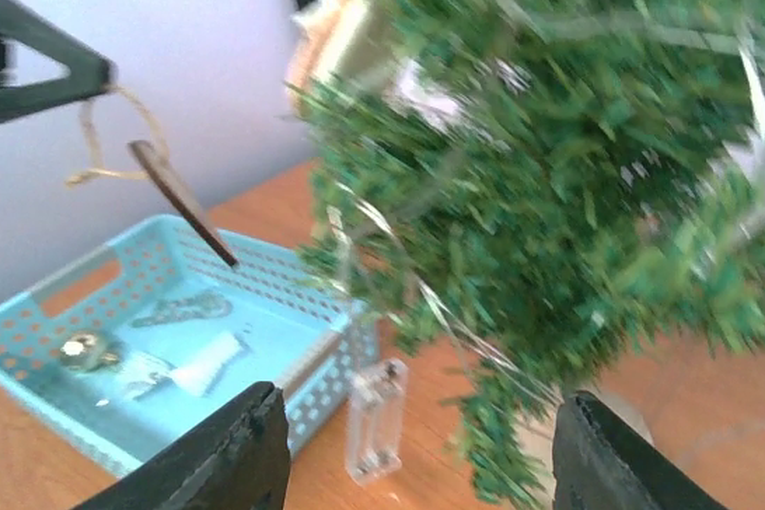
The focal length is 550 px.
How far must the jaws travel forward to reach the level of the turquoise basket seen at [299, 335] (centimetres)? 33.3 cm
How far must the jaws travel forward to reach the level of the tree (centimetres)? 8.9 cm
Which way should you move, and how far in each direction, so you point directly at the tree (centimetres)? 4.7 cm to the right and 1.8 cm up
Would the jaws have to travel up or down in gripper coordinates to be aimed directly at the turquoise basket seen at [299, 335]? down
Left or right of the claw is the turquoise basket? left
